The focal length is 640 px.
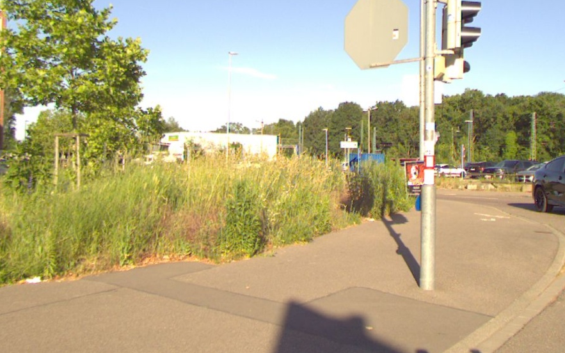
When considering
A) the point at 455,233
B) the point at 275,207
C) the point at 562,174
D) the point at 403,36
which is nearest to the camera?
the point at 403,36

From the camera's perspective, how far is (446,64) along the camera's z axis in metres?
7.02

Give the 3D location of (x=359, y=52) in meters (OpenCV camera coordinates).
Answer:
(0.93, -1.44, 7.62)

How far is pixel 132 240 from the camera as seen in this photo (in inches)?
321

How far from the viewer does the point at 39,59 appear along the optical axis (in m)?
15.3

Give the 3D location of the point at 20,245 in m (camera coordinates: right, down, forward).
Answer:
(-2.94, 0.75, 7.09)

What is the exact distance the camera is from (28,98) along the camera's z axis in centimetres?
1574

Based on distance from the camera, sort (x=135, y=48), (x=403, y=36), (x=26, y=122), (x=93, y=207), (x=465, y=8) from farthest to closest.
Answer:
(x=26, y=122), (x=135, y=48), (x=93, y=207), (x=403, y=36), (x=465, y=8)

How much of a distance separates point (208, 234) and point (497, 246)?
14.1ft

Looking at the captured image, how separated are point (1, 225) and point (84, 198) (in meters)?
1.43

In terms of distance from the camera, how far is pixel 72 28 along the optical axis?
46.6 ft

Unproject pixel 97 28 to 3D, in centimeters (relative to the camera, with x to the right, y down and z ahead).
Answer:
(-434, -335, 1465)

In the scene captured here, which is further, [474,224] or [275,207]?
[474,224]

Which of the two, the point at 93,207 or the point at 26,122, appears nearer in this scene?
the point at 93,207

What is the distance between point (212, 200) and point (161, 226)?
3033 mm

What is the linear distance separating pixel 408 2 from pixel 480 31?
0.89 metres

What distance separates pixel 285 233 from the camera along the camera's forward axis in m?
9.56

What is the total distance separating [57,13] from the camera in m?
14.9

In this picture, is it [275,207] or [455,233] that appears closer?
[275,207]

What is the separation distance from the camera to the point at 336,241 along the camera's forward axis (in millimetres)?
9692

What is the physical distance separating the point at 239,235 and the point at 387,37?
304cm

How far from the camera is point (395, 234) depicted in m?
10.6

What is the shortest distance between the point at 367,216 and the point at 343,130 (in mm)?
40208
